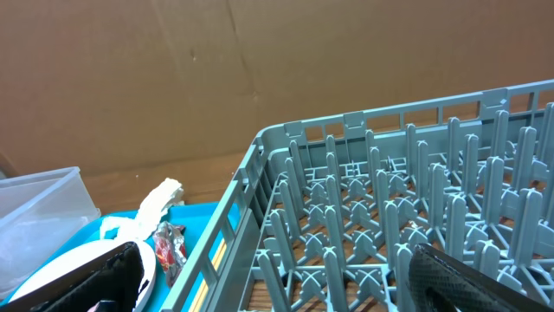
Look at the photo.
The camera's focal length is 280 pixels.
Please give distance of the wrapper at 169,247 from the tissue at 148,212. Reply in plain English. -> Somewhere around 0.143 metres.
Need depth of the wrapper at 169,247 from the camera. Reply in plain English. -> Looks like 0.335 metres.
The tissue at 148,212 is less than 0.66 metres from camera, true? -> yep
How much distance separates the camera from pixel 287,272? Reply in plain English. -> I'd estimate 0.296 metres.
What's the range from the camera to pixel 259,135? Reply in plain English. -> 0.434 metres from the camera.
